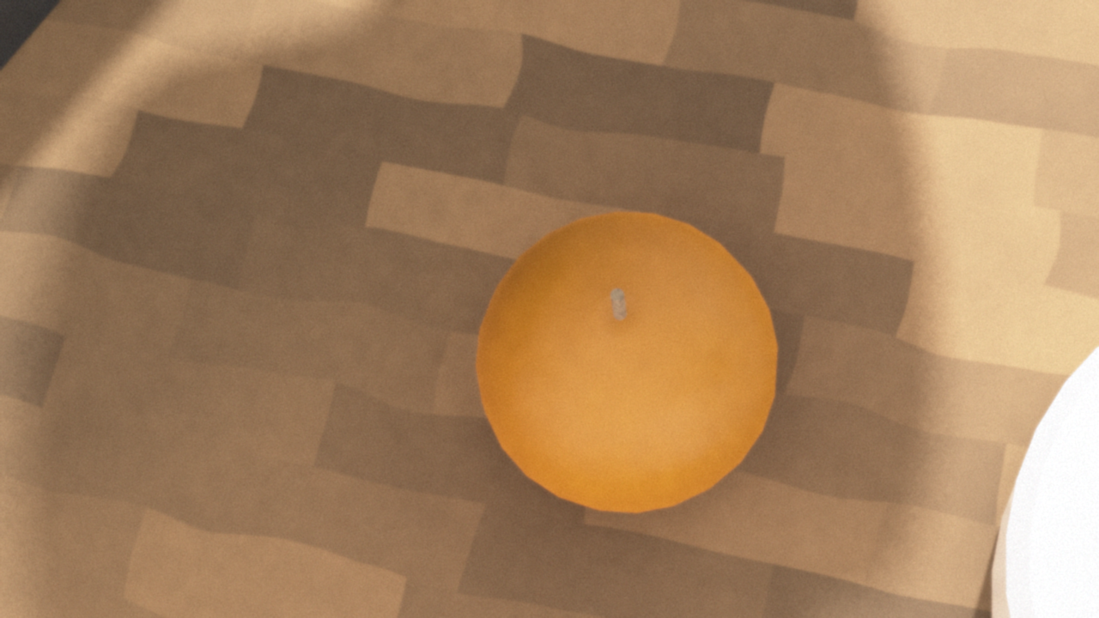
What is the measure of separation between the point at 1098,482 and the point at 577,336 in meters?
0.103

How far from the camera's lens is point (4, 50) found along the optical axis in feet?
1.704

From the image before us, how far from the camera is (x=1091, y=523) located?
0.433m

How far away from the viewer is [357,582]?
0.476 metres

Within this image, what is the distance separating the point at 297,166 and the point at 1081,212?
0.171 metres

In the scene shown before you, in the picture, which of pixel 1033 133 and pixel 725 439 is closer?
pixel 725 439

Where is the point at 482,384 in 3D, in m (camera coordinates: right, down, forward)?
(-0.013, 0.015, 0.452)

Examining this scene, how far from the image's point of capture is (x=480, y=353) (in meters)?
0.452

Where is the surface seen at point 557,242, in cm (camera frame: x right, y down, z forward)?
(0.2, -1.3, 44.8)

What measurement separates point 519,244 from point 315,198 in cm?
4.7

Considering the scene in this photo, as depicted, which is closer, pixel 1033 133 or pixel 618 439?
pixel 618 439

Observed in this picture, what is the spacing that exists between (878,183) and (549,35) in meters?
0.081

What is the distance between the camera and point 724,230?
1.631ft

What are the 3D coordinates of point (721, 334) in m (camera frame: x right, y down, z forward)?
(0.033, 0.005, 0.436)

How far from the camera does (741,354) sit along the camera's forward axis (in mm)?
438

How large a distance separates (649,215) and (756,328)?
3.2 cm

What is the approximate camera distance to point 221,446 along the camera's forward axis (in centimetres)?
48.9

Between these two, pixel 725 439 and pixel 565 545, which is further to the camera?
pixel 565 545

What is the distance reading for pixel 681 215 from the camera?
49.9cm

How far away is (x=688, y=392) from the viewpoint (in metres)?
0.432

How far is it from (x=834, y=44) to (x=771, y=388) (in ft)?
0.323
